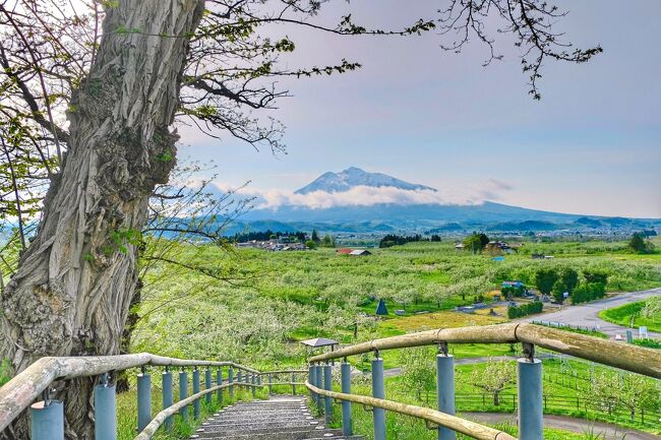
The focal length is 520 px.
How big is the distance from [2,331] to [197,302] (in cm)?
1196

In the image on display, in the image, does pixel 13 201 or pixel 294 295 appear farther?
pixel 294 295

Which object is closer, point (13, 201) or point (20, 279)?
point (20, 279)

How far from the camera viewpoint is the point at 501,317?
7381cm

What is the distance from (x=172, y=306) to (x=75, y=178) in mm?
10265

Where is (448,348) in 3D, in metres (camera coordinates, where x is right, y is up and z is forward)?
(0.56, -0.61, 2.46)

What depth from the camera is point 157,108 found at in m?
3.69

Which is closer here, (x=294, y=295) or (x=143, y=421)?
(x=143, y=421)

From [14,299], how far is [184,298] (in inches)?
404

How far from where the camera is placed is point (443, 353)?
2338mm

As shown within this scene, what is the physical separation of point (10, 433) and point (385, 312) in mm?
65191

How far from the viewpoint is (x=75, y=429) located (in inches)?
125

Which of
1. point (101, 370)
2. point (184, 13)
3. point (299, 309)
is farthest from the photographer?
point (299, 309)

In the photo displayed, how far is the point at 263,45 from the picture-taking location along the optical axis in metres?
6.62

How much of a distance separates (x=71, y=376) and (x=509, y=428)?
2982mm

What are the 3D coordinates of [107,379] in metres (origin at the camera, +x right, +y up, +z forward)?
(-1.04, -0.74, 2.41)

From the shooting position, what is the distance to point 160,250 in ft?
36.4

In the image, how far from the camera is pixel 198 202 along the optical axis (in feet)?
34.3

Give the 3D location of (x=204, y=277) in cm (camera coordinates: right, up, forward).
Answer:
(-324, -150, 1337)

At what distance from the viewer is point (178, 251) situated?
11.5 m

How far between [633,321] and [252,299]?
63432mm

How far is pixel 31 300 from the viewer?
304cm

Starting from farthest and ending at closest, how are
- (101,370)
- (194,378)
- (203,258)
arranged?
(203,258) → (194,378) → (101,370)
